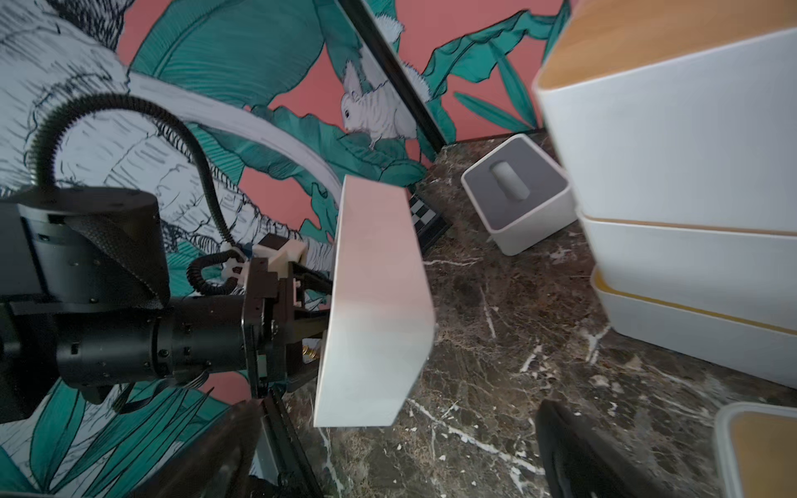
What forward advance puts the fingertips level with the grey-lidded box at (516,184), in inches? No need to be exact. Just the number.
15
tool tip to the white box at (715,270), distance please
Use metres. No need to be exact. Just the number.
0.20
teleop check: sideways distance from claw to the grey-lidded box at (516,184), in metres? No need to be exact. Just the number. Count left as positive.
-0.18
